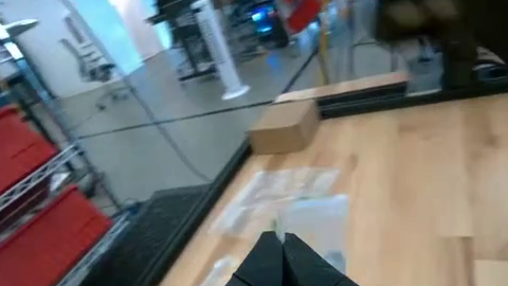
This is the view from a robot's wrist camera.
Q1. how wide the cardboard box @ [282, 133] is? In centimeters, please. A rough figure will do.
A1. I'd estimate 14 cm.

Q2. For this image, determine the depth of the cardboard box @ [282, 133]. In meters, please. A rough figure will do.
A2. Roughly 0.61 m from the viewpoint.

